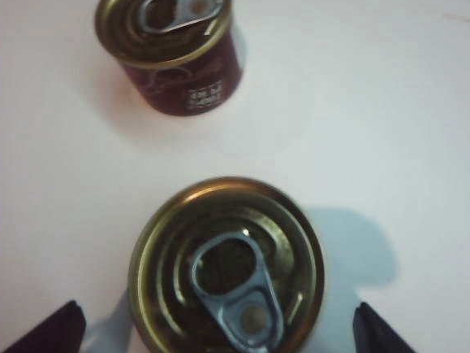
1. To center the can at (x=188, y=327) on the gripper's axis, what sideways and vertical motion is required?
left: 0.8 centimeters and down: 0.5 centimeters
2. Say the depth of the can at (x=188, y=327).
9.9 centimeters
